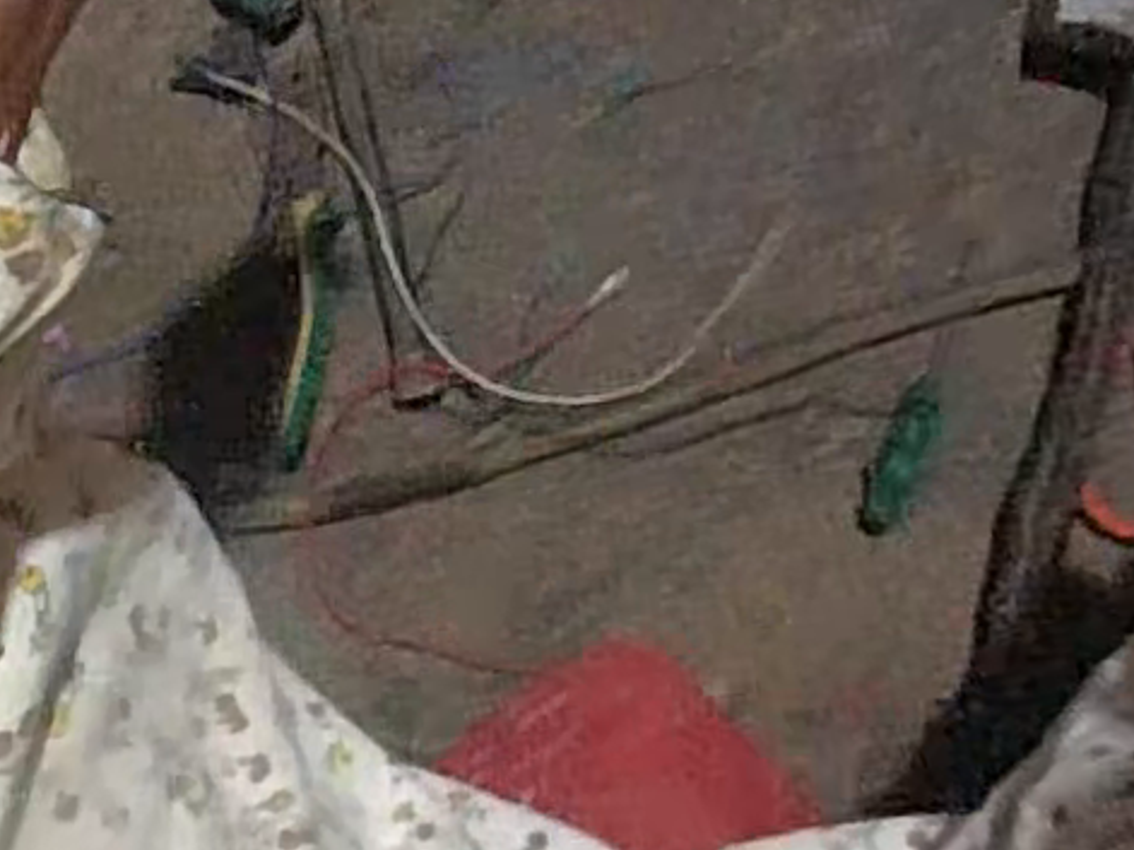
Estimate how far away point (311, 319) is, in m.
0.744
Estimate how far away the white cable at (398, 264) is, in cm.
73.6
